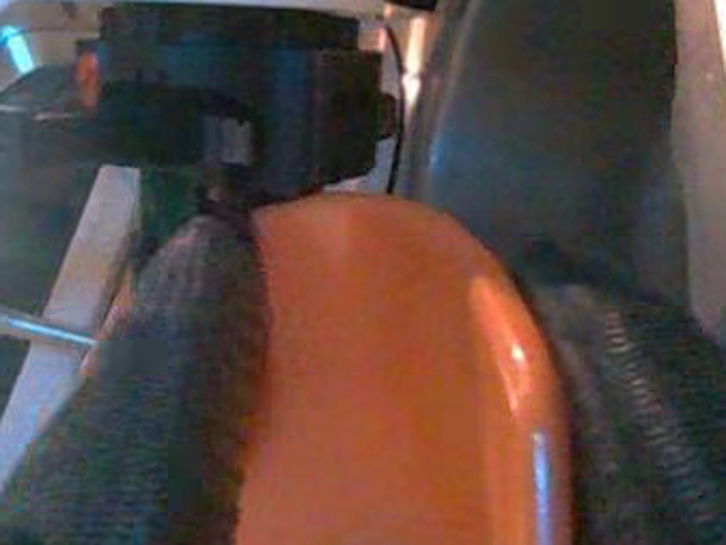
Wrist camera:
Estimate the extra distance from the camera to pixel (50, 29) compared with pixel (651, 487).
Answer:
10.0 centimeters more distance.
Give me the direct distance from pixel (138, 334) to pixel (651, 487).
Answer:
approx 4.2 centimeters
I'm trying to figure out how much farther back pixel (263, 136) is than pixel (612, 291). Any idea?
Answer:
By about 7.2 centimeters.
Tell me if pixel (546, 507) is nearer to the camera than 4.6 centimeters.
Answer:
No
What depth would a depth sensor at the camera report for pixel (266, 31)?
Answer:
Close to 15.1 centimeters.
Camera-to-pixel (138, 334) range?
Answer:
I'd estimate 7.4 centimeters.
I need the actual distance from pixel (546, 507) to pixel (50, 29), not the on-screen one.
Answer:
Around 13.8 centimeters.
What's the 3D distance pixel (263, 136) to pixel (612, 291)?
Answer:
The distance is about 8.7 centimeters.
